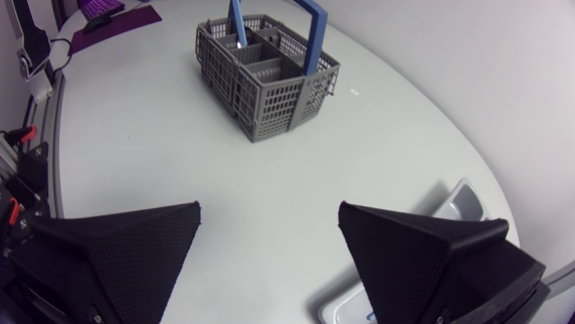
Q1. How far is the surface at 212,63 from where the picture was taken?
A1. Around 33.4 centimeters.

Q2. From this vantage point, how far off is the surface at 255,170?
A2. Around 32.9 centimeters.

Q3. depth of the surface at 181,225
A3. Around 7.9 centimeters.

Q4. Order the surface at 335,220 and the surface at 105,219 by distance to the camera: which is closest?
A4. The surface at 105,219.

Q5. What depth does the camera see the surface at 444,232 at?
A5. Around 4.8 centimeters.

